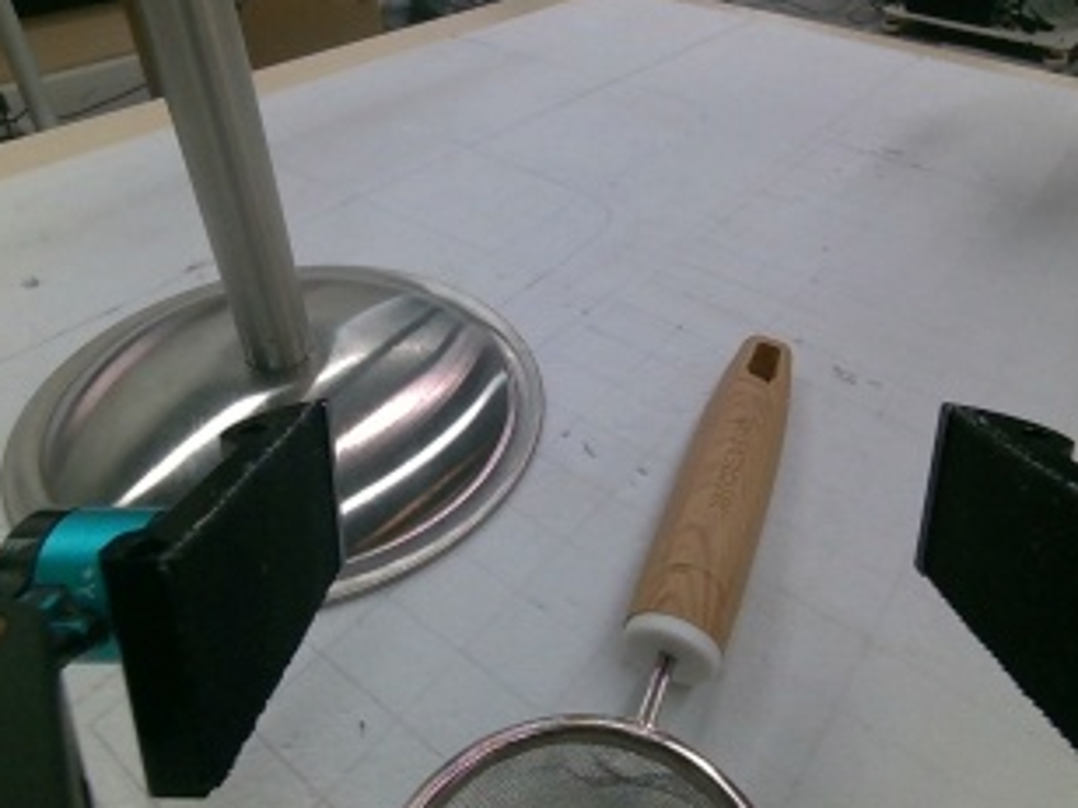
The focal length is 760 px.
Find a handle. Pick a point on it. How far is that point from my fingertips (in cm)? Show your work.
Where the fingertips would meet: pixel (621, 456), depth ≈ 11.4 cm
Handle: pixel (694, 582), depth ≈ 15.9 cm
Ahead = object depth − fingertip depth = 15.9 − 11.4 = 4.5 cm
Right of the fingertips ≈ 1.9 cm
Down from the fingertips ≈ 2.9 cm
Distance = √(ahead² + right² + down²) = √(4.5² + 1.9² + 2.9²) = 5.7 cm
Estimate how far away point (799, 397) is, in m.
0.239
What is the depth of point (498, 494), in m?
0.200
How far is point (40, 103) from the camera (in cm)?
161.6
